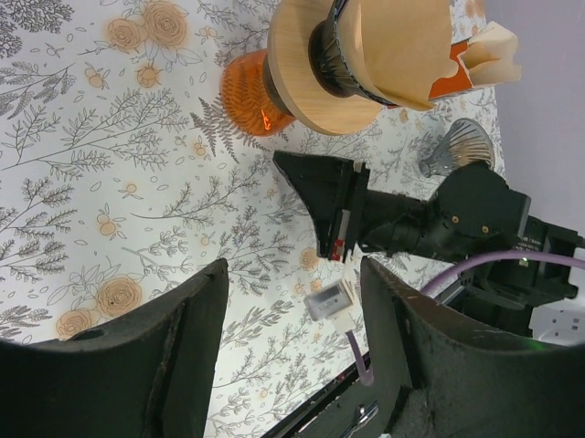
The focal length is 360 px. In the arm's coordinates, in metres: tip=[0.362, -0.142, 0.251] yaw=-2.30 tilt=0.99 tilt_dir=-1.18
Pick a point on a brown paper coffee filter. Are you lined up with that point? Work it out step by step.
Brown paper coffee filter: pixel (405, 32)
Spot straight below the gripper: (157, 237)
Error right in the picture ~ 0.126 m
Error up in the picture ~ 0.153 m
Picture right, in the arm's axes = (cos(yaw), sin(yaw)) = (cos(-2.30), sin(-2.30)) = (-0.666, -0.746)
Picture up, in the arm's axes = (-sin(yaw), cos(yaw)) = (0.746, -0.666)
Move = error right * picture right + error up * picture up = 0.126 * (-0.666, -0.746) + 0.153 * (0.746, -0.666) = (0.030, -0.196) m
Goal = tip + move = (0.362, -0.142) + (0.030, -0.196) = (0.392, -0.338) m
Distance to move = sqrt(0.030**2 + (-0.196)**2) = 0.198 m
Lined up (within 0.02 m)? 0.198 >= 0.02, so no
